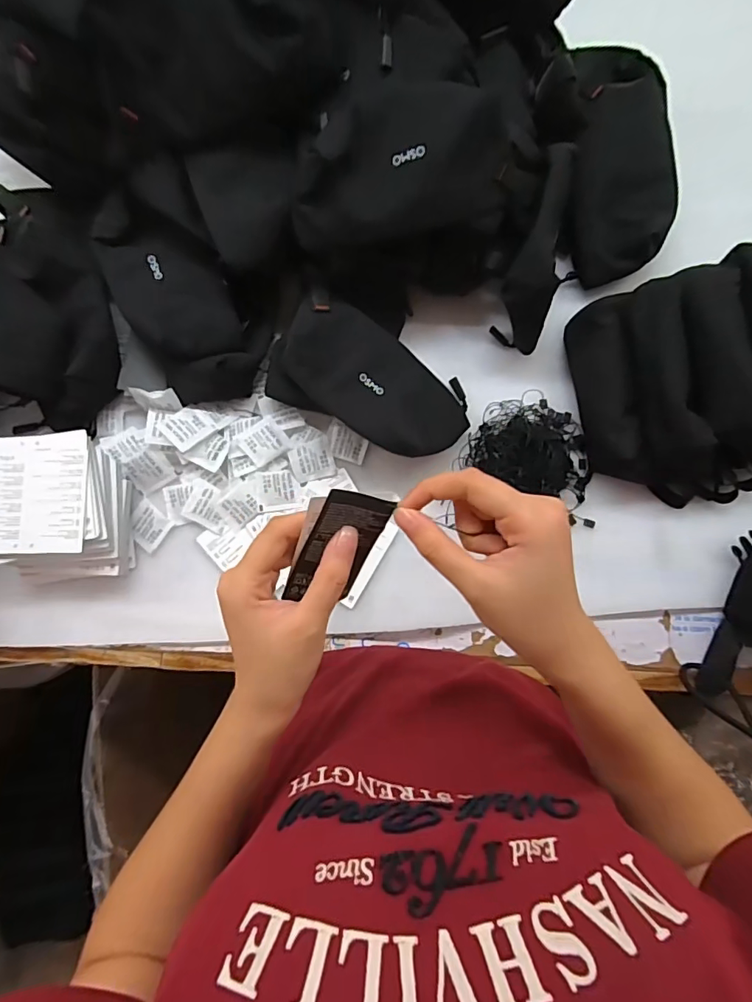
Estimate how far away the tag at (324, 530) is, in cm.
28.4
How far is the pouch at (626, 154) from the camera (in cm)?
47.9
